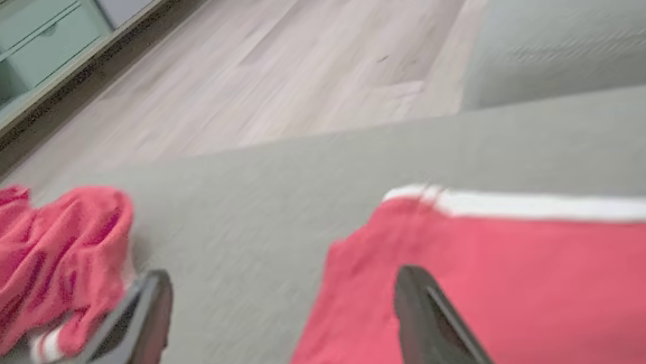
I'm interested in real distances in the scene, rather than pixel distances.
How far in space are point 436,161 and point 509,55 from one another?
0.709 ft

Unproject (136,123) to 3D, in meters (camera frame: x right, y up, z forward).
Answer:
(-0.604, 0.187, 1.768)

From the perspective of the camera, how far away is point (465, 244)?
173 mm

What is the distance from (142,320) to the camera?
3.49 inches

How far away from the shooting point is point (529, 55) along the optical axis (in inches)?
18.50

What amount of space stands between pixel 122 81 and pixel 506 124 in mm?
2171

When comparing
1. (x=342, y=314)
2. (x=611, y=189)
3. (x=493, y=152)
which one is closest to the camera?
(x=342, y=314)

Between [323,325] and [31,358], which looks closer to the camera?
[323,325]

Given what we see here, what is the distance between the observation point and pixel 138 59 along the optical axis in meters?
2.407

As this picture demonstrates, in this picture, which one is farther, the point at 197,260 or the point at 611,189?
the point at 197,260

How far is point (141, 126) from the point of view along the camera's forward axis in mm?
1723

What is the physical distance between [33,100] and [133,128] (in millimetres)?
493

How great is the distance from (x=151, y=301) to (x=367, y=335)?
77mm

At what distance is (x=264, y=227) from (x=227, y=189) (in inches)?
2.73

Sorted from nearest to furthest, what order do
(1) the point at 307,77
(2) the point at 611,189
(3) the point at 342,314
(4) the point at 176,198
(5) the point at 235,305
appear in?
1. (3) the point at 342,314
2. (2) the point at 611,189
3. (5) the point at 235,305
4. (4) the point at 176,198
5. (1) the point at 307,77

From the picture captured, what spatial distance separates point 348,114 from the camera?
1.233 m

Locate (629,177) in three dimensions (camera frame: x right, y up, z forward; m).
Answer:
(0.128, 0.001, 0.243)

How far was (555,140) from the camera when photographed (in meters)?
0.287

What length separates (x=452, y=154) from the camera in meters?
0.310

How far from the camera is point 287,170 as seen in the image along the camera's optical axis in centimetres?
36.5

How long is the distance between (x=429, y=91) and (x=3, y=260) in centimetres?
99.8

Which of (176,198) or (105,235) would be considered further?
(176,198)

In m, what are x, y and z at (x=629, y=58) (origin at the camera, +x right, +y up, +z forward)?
(0.221, 0.088, 0.428)
